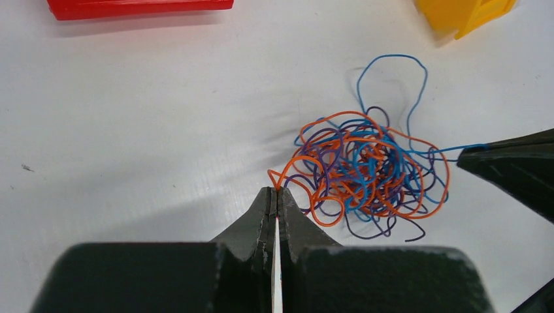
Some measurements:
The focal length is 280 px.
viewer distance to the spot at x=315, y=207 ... 10 inches
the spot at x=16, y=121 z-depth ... 7 inches
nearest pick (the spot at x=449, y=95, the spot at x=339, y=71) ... the spot at x=339, y=71
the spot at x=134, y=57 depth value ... 9 inches
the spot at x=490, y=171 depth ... 8 inches
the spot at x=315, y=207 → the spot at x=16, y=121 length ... 9 inches
